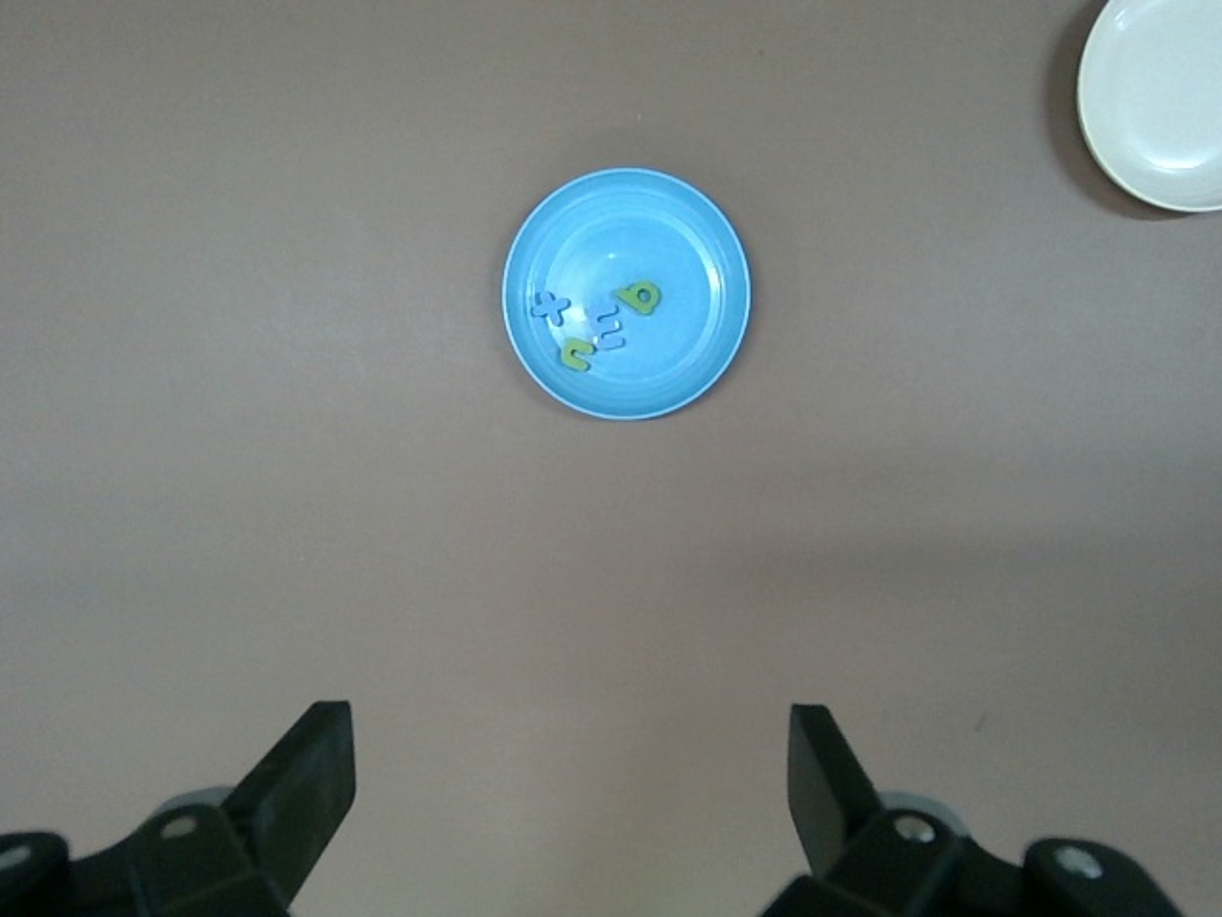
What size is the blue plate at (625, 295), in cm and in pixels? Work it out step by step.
True span ≈ 20.0 cm
Opposite edges: (626, 169), (626, 419)
Span in the image = 419 - 169 = 250 px
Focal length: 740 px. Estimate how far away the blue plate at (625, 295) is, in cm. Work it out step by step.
Distance = focal length × true span / span in the image = 740 × 20.0 / 250 = 59.2 cm
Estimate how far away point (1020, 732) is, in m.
0.655
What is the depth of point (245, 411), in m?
0.635
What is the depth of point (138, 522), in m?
0.648
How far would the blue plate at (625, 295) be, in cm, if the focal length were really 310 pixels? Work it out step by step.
Distance = focal length × true span / span in the image = 310 × 20.0 / 250 = 24.8 cm
